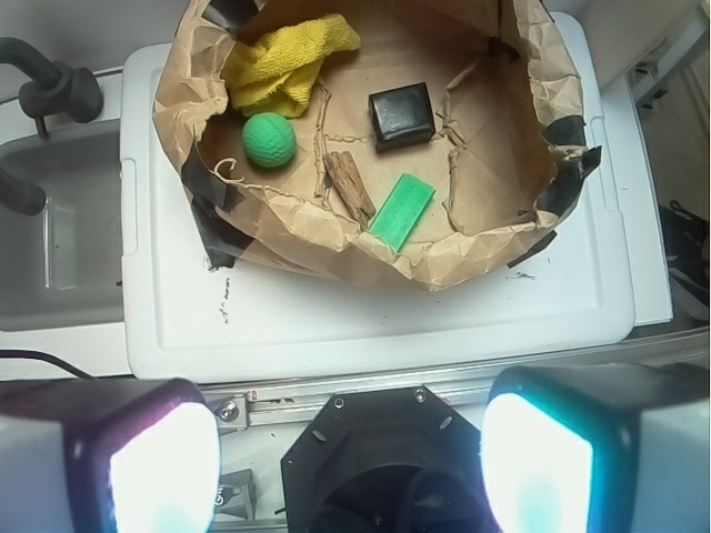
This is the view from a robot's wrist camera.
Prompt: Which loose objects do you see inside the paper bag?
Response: Yellow cloth, green ball, black block, wood piece, green block

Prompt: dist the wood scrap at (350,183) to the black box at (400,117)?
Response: ~6.5 cm

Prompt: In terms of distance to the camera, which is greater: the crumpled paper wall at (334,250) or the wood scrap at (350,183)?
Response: The wood scrap

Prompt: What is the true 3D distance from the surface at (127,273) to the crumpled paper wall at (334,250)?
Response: ~19.8 cm

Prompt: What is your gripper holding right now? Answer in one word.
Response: Nothing

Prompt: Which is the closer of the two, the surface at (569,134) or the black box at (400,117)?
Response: The surface at (569,134)

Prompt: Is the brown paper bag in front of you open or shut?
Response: The brown paper bag is open at the top.

